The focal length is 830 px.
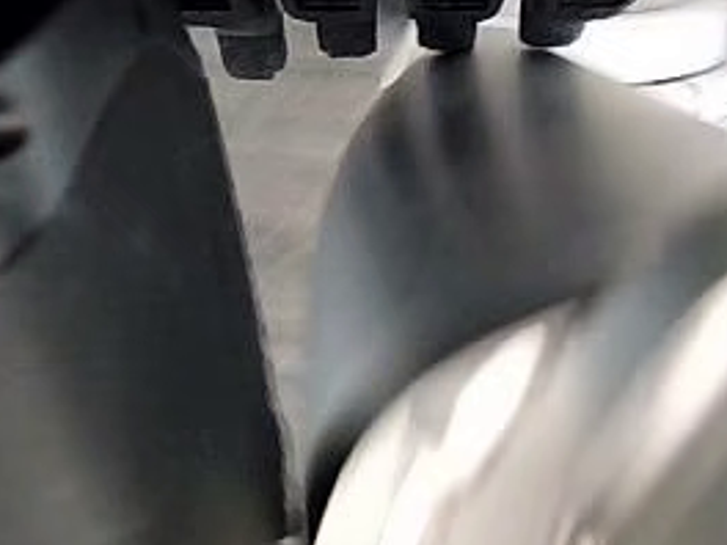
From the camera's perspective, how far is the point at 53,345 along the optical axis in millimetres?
52

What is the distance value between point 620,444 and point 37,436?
0.171 feet

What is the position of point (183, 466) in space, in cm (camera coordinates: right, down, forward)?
(-1.3, 1.4, 6.3)

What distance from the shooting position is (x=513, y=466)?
8.4cm

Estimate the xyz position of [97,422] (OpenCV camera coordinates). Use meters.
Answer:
(-0.017, 0.010, 0.056)

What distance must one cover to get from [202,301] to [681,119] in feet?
0.26

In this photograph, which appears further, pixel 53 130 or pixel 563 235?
pixel 563 235

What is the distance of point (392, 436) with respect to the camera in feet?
0.28

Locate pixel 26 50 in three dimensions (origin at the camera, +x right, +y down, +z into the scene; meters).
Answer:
(-0.019, -0.013, 0.048)

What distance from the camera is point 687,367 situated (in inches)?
3.24

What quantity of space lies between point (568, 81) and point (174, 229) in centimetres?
9.0

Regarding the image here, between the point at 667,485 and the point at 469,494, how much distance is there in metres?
0.02

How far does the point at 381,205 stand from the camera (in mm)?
119

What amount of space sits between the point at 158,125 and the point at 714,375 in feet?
0.19

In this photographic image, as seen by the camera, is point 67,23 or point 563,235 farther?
point 563,235

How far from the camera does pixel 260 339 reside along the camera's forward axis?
75 millimetres

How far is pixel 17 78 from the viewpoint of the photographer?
0.154 ft

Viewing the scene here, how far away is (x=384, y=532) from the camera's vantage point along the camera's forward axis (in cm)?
8.2

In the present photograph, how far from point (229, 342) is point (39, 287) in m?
0.02

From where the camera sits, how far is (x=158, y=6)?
0.06m
